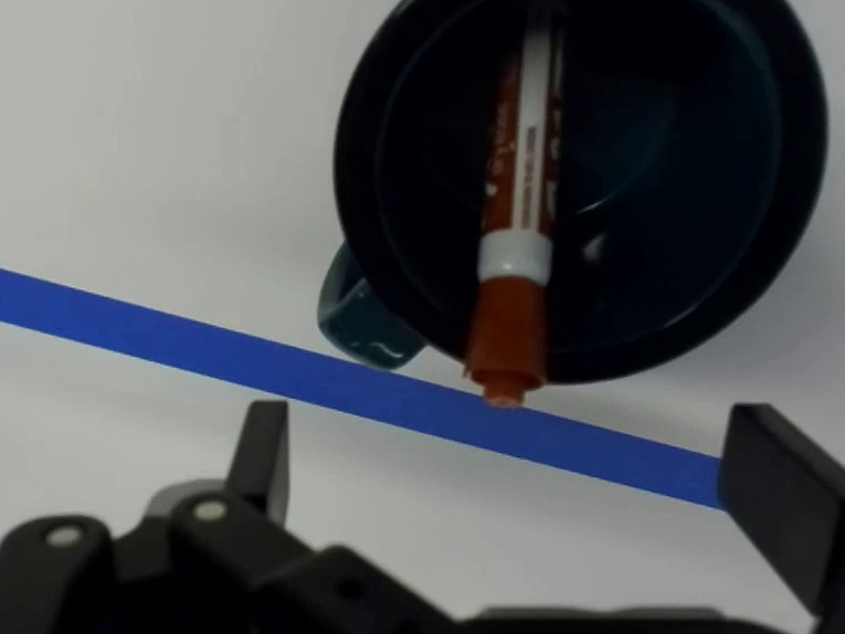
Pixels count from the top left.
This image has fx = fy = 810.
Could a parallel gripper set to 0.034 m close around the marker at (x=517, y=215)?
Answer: Yes
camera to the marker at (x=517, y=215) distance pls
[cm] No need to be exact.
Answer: ~19 cm
